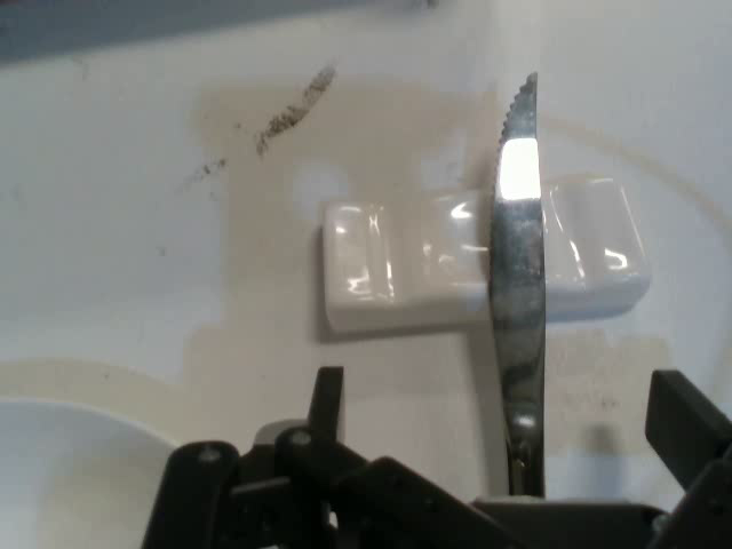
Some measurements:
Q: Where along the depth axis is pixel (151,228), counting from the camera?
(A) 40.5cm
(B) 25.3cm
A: B
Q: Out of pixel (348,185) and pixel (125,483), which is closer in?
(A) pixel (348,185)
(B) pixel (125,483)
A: B
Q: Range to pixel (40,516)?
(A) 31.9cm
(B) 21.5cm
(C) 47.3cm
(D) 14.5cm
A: B
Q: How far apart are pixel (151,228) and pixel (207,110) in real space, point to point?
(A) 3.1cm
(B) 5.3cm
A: B
